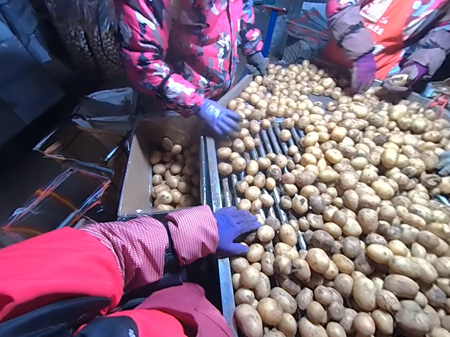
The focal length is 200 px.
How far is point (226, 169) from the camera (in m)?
0.635
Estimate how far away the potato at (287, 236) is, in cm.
52.5
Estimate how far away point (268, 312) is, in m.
0.389
